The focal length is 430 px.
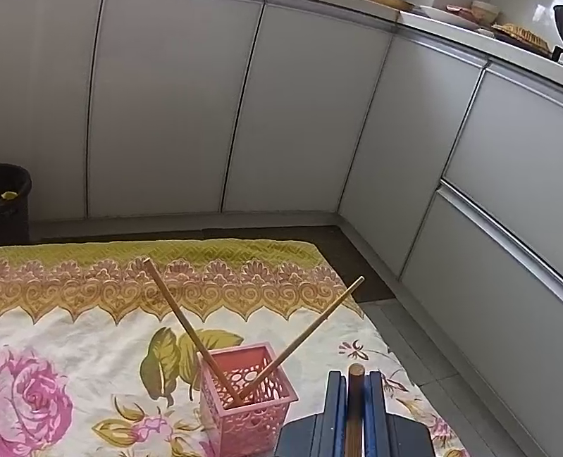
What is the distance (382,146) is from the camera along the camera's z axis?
1241mm

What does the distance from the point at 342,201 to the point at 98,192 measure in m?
0.783

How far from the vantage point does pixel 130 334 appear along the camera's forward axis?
1.749 feet

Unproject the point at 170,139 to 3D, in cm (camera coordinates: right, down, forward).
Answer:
(-30.0, -23.9, 112.8)

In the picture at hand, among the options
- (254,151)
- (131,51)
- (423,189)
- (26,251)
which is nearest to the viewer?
(26,251)

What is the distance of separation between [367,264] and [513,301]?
0.602 meters

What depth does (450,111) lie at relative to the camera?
982 millimetres

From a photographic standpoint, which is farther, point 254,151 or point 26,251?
point 254,151

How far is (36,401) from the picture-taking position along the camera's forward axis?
413mm

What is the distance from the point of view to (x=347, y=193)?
1.420 metres

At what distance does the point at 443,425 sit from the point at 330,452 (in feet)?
1.628

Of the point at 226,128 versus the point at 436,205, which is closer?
the point at 436,205

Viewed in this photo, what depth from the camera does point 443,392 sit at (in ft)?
3.119

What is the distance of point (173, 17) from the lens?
0.950m

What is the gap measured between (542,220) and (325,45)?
73.8 cm

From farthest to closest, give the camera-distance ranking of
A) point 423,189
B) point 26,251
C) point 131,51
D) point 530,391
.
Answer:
point 423,189 > point 131,51 > point 530,391 > point 26,251

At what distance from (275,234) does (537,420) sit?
3.156 feet

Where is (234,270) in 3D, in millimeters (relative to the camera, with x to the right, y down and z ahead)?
(-76, 66, 692)

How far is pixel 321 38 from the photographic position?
111.5cm

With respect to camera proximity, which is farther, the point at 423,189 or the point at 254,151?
the point at 254,151

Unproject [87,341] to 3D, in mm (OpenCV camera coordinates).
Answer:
(-254, 135, 505)

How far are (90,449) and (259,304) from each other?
32.9 centimetres

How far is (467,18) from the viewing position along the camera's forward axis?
1342 mm
